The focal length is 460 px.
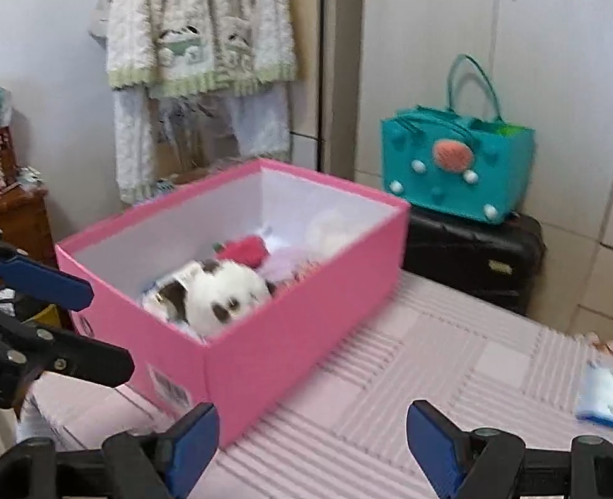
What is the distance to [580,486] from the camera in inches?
2.53

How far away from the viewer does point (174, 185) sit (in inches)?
57.81

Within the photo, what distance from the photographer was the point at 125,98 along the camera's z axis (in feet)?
3.847

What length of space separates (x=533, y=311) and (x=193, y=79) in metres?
1.125

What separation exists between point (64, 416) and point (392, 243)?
0.355 meters

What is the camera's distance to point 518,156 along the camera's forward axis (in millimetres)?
952

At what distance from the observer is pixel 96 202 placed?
178.6 centimetres

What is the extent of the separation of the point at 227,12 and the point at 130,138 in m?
0.449

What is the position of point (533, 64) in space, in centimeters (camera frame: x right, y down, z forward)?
(52.7, -45.1, 95.9)

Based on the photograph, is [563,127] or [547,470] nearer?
[547,470]

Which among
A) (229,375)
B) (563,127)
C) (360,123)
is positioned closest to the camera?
(229,375)

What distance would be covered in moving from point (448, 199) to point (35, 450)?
1030mm

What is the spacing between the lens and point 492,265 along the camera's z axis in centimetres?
98.4

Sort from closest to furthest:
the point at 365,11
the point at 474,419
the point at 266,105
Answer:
the point at 474,419
the point at 365,11
the point at 266,105

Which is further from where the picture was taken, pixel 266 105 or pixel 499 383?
pixel 266 105

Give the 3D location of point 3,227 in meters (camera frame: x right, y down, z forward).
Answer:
(-0.894, -0.091, 1.184)

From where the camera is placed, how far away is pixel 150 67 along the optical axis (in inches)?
43.51

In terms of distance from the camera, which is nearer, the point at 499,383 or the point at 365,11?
the point at 499,383

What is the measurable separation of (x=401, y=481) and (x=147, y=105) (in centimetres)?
119.2

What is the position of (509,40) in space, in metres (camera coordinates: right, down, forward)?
(0.474, -0.512, 0.968)

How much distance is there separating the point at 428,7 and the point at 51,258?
1308mm

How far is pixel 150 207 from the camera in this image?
46.1 centimetres

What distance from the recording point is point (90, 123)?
1.645m
